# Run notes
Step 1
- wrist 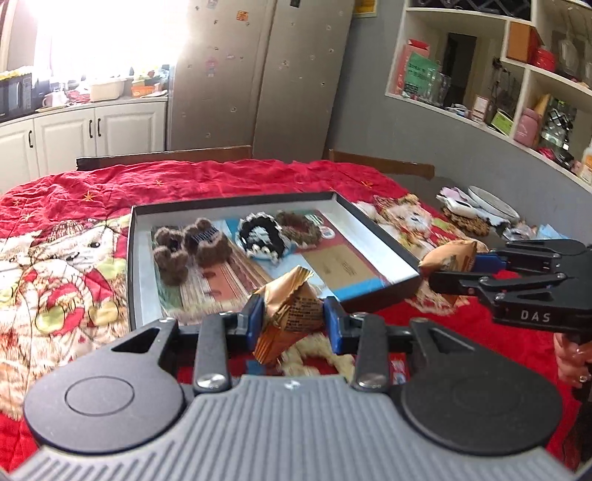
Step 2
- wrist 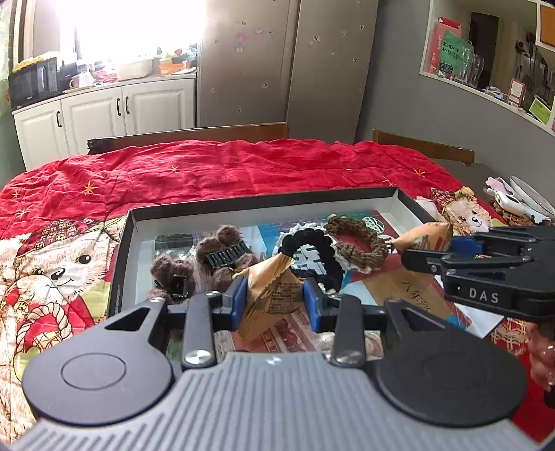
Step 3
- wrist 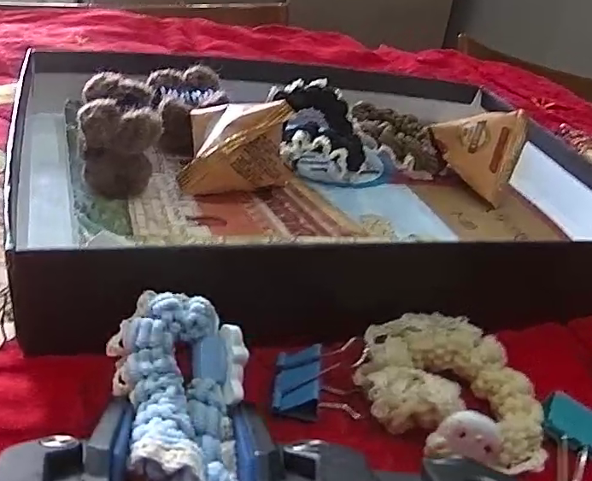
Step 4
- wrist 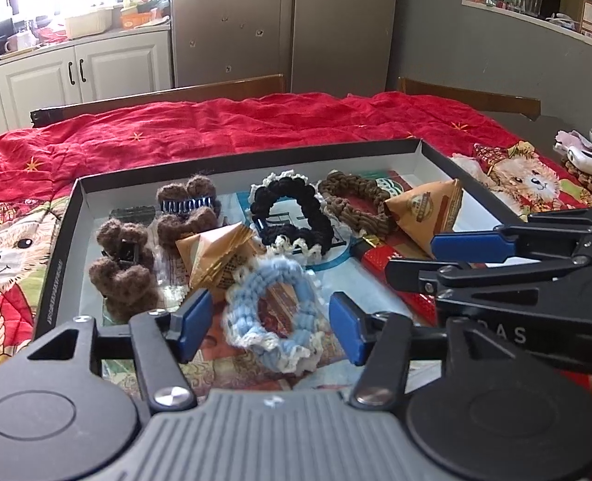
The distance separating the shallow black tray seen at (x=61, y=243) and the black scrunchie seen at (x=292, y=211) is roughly 16.8cm.
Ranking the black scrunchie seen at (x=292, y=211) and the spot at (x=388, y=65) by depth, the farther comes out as the spot at (x=388, y=65).
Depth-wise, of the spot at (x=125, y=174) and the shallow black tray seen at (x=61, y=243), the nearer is the shallow black tray seen at (x=61, y=243).
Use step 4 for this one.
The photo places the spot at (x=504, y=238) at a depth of 16.8cm.
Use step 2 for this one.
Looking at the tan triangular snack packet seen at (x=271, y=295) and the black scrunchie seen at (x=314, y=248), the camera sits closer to the tan triangular snack packet.
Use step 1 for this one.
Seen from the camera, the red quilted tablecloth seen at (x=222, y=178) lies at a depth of 52.0cm.
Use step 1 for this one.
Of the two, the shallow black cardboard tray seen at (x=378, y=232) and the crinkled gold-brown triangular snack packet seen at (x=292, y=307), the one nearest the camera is the crinkled gold-brown triangular snack packet.
